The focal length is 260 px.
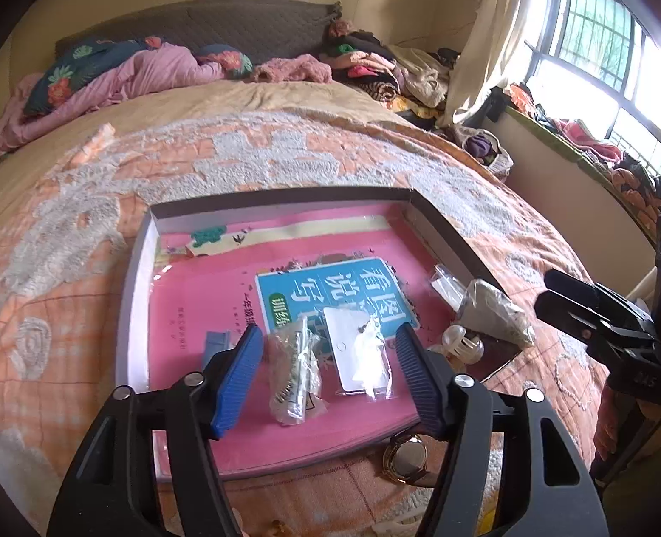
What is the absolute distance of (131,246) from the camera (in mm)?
203

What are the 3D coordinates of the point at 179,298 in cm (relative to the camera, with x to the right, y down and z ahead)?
(-12.0, 2.4, 18.2)

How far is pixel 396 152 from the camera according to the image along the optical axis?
503 mm

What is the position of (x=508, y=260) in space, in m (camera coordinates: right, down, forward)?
(0.244, -0.011, 0.300)

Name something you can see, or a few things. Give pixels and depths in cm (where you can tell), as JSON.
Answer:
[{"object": "small blue box", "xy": [218, 341], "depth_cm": 13.7}, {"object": "shallow box", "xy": [137, 292], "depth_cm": 15.5}, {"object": "gold-rimmed watch", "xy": [407, 456], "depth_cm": 12.8}, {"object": "pink book", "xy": [201, 301], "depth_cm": 18.6}, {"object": "dark chain", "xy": [296, 377]}]

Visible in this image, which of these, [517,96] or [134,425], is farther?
[517,96]

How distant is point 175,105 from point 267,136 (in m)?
0.478

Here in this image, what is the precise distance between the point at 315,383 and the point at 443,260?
7.76 inches

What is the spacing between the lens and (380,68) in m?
1.173

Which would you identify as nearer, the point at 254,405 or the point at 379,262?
the point at 254,405

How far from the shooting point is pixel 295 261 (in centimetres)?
23.2

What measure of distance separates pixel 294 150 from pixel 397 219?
0.748ft

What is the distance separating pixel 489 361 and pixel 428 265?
12.4 centimetres

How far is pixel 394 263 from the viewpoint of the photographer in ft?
0.833

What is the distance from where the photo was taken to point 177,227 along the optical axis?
224 millimetres

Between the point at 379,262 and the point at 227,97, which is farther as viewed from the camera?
the point at 227,97

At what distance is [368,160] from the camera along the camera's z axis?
434mm

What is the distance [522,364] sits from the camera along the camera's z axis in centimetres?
19.3
